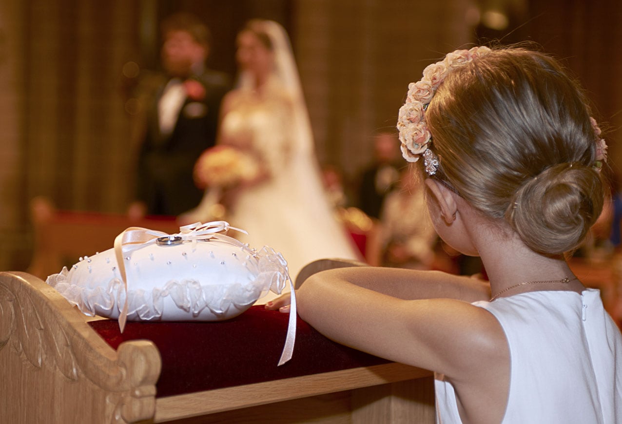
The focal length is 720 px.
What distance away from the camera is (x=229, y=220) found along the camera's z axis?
633 centimetres

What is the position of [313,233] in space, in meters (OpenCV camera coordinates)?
(0.02, 0.18, 6.11)

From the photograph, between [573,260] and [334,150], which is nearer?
[573,260]

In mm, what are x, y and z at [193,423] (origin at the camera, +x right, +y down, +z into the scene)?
(-256, 459, 1559)

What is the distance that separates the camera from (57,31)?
10023 mm

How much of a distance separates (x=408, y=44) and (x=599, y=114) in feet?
31.4

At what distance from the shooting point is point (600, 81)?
1341 centimetres

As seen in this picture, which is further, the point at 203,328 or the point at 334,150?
the point at 334,150

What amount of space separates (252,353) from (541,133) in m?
0.64

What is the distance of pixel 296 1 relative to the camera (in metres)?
10.6

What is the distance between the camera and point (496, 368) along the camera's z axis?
3.98 feet

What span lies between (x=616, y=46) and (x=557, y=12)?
1.36 meters

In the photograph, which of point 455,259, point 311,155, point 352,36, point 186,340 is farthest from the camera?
point 352,36

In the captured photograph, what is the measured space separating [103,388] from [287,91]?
5403 mm

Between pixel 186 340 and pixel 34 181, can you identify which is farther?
pixel 34 181

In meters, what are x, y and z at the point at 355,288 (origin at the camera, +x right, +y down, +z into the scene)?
(0.08, 0.15, 1.37)

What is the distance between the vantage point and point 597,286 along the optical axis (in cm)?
593

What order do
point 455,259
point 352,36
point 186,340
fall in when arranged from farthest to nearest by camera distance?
point 352,36 > point 455,259 > point 186,340

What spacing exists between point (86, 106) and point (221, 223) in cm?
955

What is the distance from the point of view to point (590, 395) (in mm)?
1306

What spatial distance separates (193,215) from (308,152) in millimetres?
1245

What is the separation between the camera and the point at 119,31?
10289mm

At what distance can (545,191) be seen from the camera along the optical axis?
1246mm
